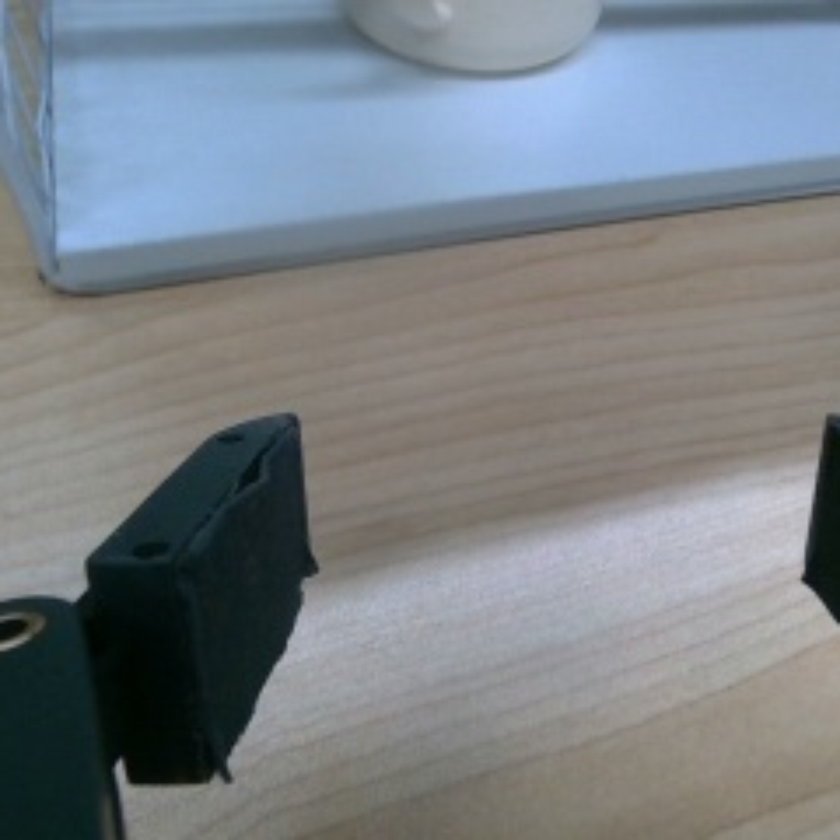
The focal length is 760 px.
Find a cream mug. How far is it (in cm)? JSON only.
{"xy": [481, 36], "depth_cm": 21.6}
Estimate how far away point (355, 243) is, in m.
0.190
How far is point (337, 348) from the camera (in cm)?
17.7
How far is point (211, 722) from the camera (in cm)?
7.0
